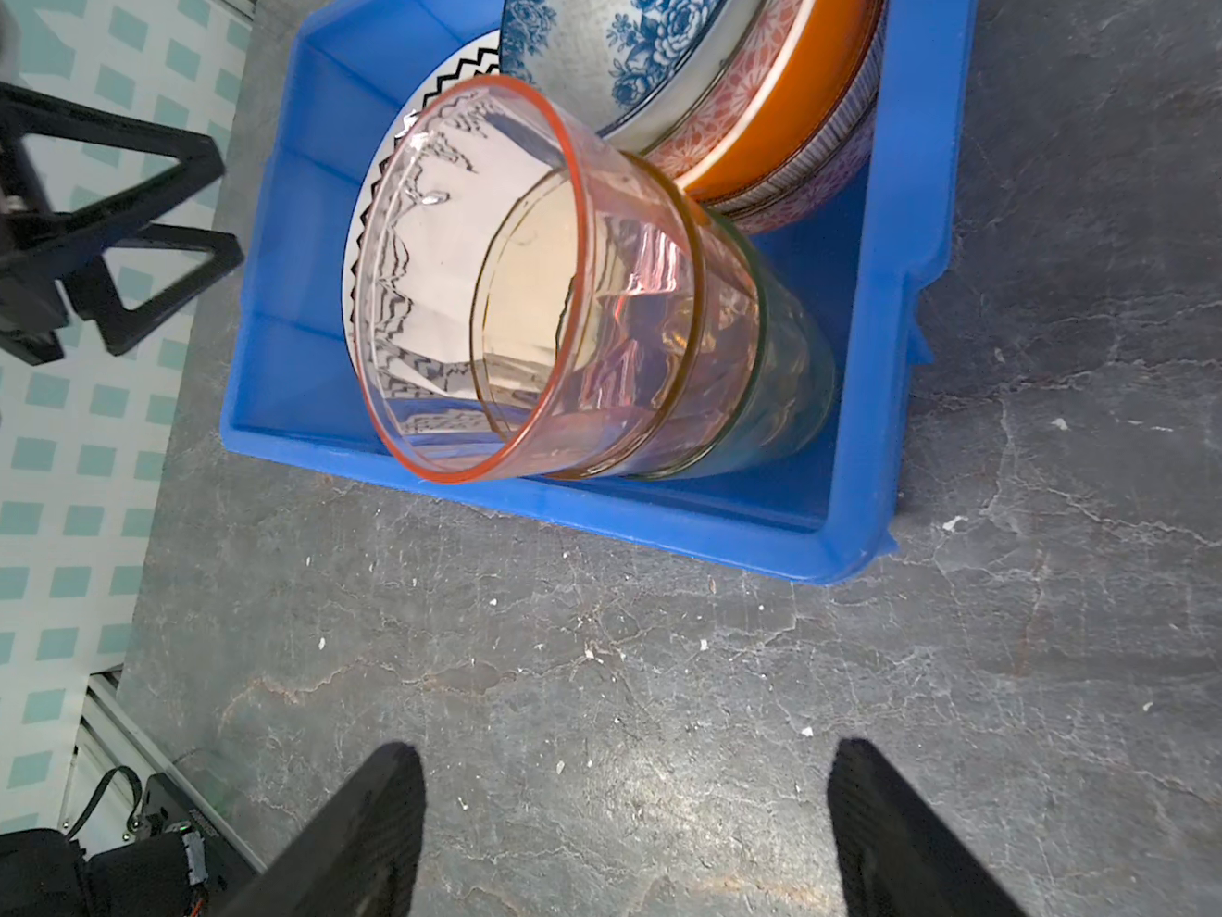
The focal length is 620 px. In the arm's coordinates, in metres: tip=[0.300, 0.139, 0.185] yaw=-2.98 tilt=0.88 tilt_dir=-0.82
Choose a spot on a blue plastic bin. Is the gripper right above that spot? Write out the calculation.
Blue plastic bin: pixel (292, 369)
Going straight down, the gripper lands at: (879, 665)
Error right in the image ~ -0.311 m
Error up in the image ~ 0.151 m
Image right, in the arm's axes = (cos(yaw), sin(yaw)) = (cos(-2.98), sin(-2.98)) = (-0.987, -0.161)
Image up, in the arm's axes = (-sin(yaw), cos(yaw)) = (0.161, -0.987)
Move = error right * image right + error up * image up = -0.311 * (-0.987, -0.161) + 0.151 * (0.161, -0.987) = (0.331, -0.099) m
Target = tip + move = (0.300, 0.139) + (0.331, -0.099) = (0.631, 0.040) m
Distance to move = sqrt(0.331**2 + (-0.099)**2) = 0.345 m
Lined up (within 0.02 m)? 0.345 >= 0.02, so no
